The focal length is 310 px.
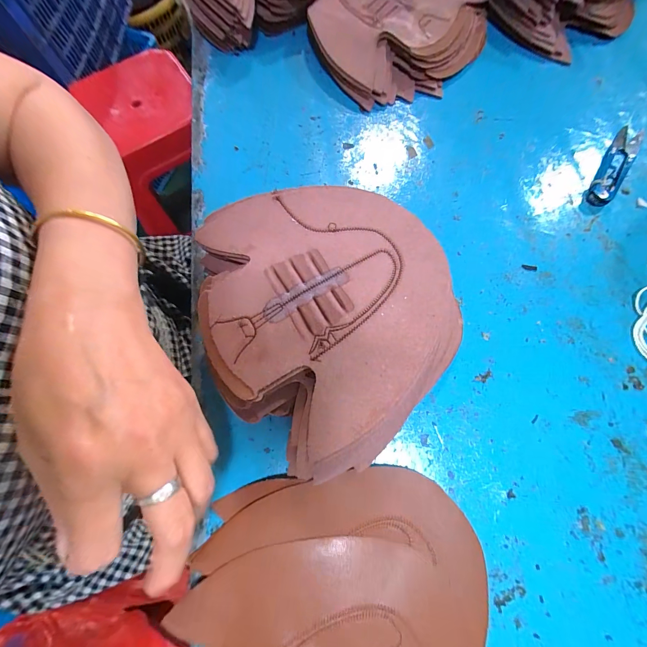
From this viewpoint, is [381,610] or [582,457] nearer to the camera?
[381,610]

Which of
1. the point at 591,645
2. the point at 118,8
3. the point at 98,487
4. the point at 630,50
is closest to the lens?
the point at 98,487

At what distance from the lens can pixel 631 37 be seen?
356mm

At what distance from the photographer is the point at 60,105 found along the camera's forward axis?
0.231m

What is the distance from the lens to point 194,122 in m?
0.340

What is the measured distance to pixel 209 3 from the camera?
33.5 centimetres

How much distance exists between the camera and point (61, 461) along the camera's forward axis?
127 mm

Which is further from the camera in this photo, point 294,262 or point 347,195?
point 347,195

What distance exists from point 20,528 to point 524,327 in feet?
1.195

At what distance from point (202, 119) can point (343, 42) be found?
0.182 m

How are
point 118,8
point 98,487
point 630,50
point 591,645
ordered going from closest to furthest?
1. point 98,487
2. point 591,645
3. point 630,50
4. point 118,8

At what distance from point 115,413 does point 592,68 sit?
0.542 meters

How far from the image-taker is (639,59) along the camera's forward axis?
13.36 inches

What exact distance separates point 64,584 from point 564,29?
79.2 cm

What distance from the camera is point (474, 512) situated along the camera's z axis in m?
0.215

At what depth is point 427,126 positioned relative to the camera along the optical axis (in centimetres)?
32.4

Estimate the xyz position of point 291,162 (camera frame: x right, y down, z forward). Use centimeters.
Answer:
(-3.2, -16.4, 31.4)

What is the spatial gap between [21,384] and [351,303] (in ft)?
0.558

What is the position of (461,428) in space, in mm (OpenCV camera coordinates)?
(104, 79, 232)

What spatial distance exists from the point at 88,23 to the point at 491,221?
126.3cm

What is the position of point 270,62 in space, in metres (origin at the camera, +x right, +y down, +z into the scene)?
(-0.064, -0.315, 0.372)

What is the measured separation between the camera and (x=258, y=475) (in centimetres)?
22.7
